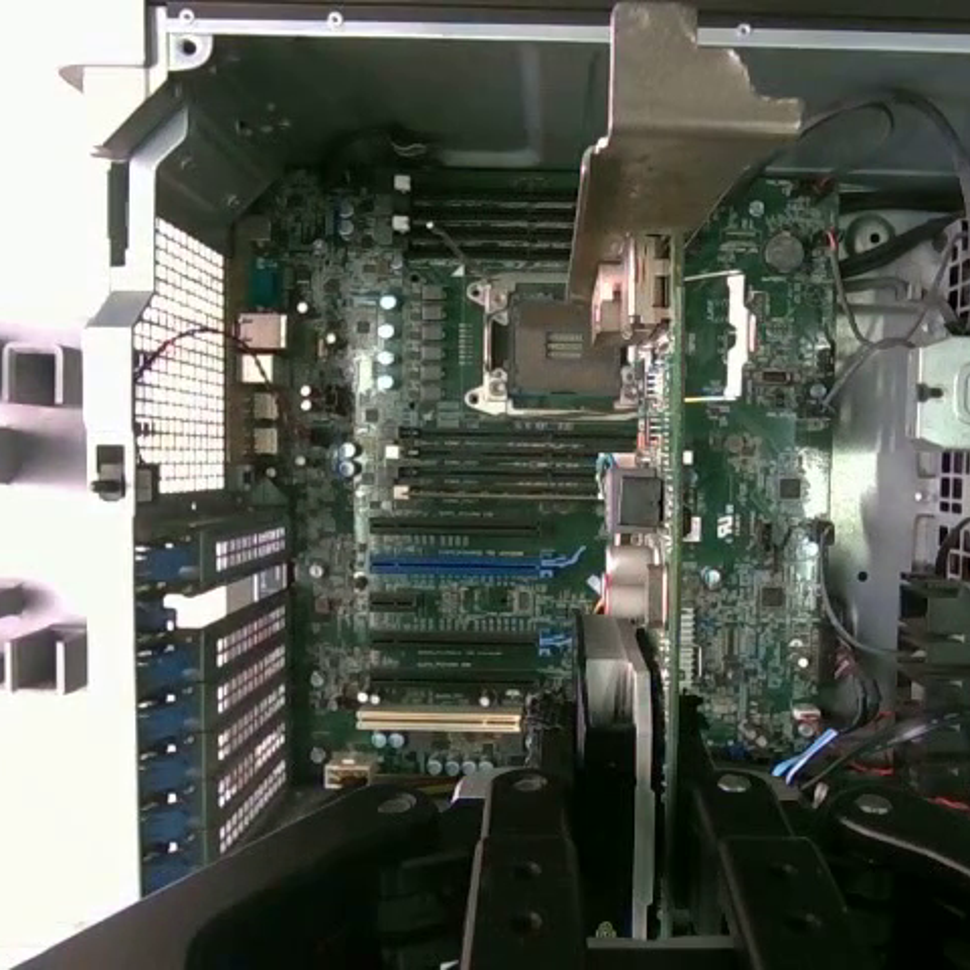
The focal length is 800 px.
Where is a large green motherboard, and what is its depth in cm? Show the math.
Location: (443, 490)
Edge pixels: (274, 479), (828, 471)
Apparent size = √((828 - 274)² + (479 - 471)²) = 554 px
True size ≈ 29.4 cm
Depth = focal length · true size / apparent size = 800 · 29.4 / 554 = 42.5 cm
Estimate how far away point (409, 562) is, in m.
0.418
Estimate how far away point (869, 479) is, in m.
0.435
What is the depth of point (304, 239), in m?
0.415
